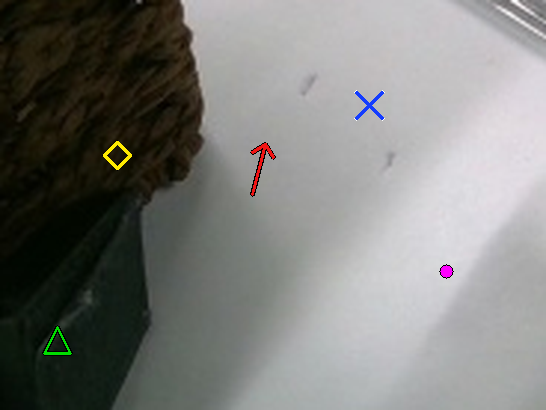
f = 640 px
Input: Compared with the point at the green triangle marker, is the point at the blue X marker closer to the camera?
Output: Nope.
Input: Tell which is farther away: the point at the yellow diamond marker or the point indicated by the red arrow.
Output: The point indicated by the red arrow.
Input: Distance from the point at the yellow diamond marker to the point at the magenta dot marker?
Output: 5.5 cm.
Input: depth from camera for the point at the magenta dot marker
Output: 10.4 cm.
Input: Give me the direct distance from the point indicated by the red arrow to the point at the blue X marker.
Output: 2.1 cm.
